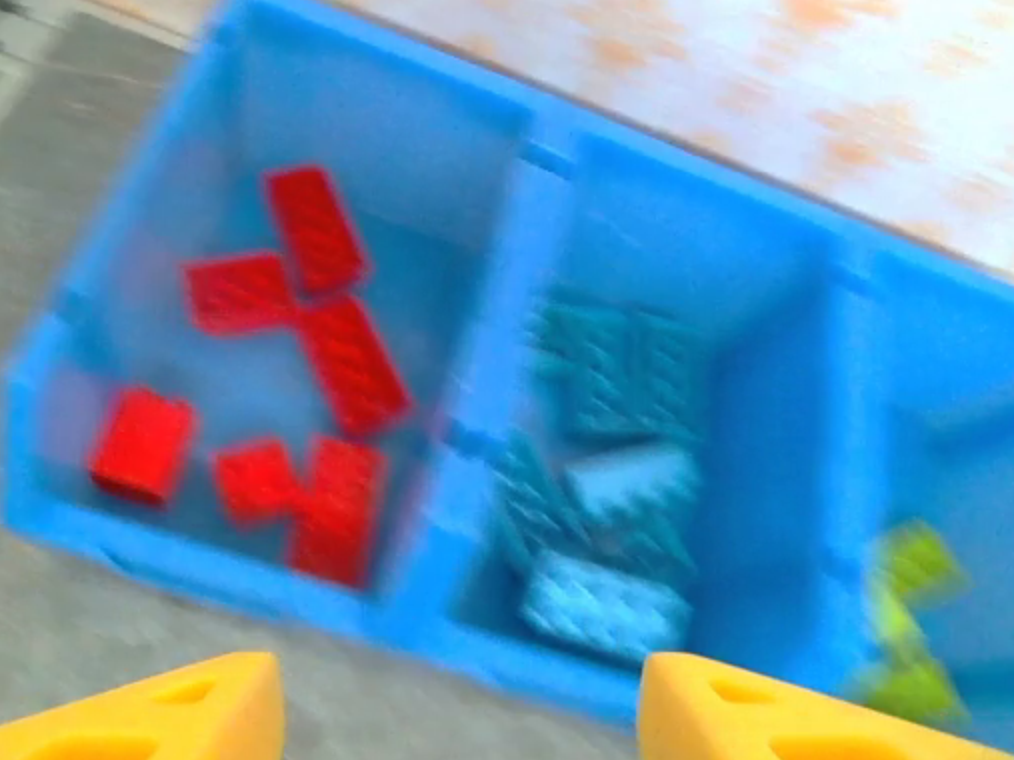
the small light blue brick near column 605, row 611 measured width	0.034 metres
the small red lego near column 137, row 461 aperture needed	0.033 metres
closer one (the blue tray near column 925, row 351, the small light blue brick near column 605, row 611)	the small light blue brick
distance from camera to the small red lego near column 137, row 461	0.322 metres
